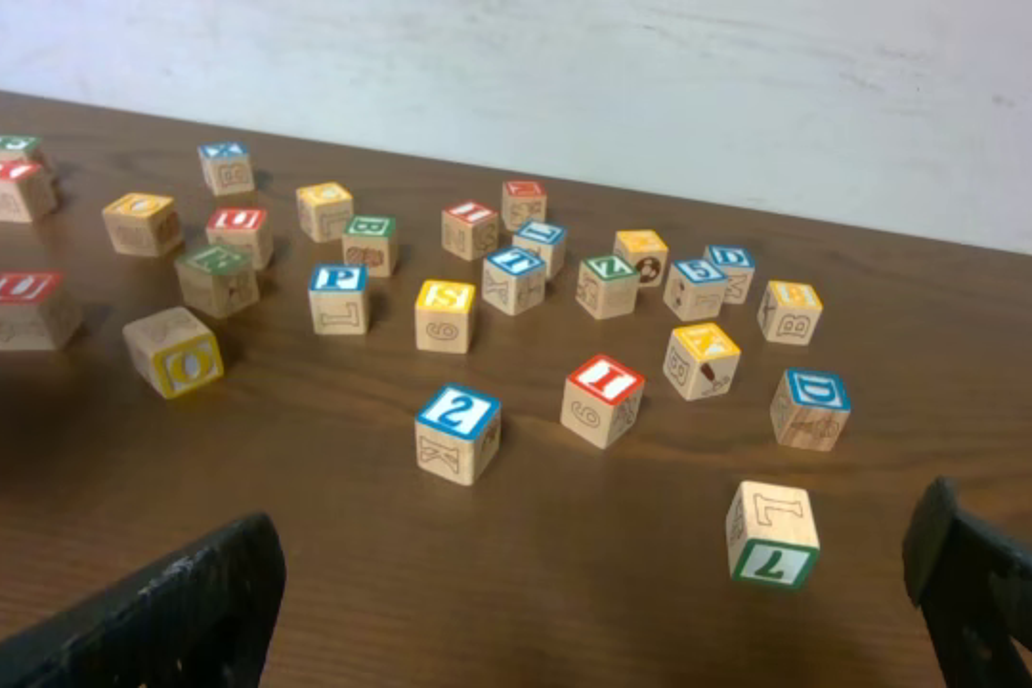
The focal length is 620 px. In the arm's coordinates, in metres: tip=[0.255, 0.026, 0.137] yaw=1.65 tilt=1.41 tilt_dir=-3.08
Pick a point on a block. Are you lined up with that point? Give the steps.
Block: pixel (461, 417)
Where the gripper would land if lowered straight down: below the picture
Gap right in the picture ≈ -0.048 m
Gap up in the picture ≈ 0.153 m
Picture right, in the arm's axes = (cos(yaw), sin(yaw)) = (cos(1.65), sin(1.65)) = (-0.079, 0.997)
Picture up, in the arm's axes = (-sin(yaw), cos(yaw)) = (-0.997, -0.079)
Move = gap right * picture right + gap up * picture up = -0.048 * (-0.079, 0.997) + 0.153 * (-0.997, -0.079) = (-0.149, -0.060) m
New position = tip + move = (0.255, 0.026) + (-0.149, -0.060) = (0.106, -0.034) m
Length of the move = sqrt((-0.149)^2 + (-0.060)^2) = 0.161 m
Lined up (within 0.02 m)? 0.161 >= 0.02, so no
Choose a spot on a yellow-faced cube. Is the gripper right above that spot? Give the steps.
Yellow-faced cube: pixel (171, 343)
Where the gripper would land if lowered straight down: below the picture
Gap right in the picture ≈ -0.192 m
Gap up in the picture ≈ 0.184 m
Picture right, in the arm's axes = (cos(yaw), sin(yaw)) = (cos(1.65), sin(1.65)) = (-0.079, 0.997)
Picture up, in the arm's axes = (-sin(yaw), cos(yaw)) = (-0.997, -0.079)
Move = gap right * picture right + gap up * picture up = -0.192 * (-0.079, 0.997) + 0.184 * (-0.997, -0.079) = (-0.168, -0.206) m
New position = tip + move = (0.255, 0.026) + (-0.168, -0.206) = (0.087, -0.180) m
Length of the move = sqrt((-0.168)^2 + (-0.206)^2) = 0.266 m
Lined up (within 0.02 m)? 0.266 >= 0.02, so no
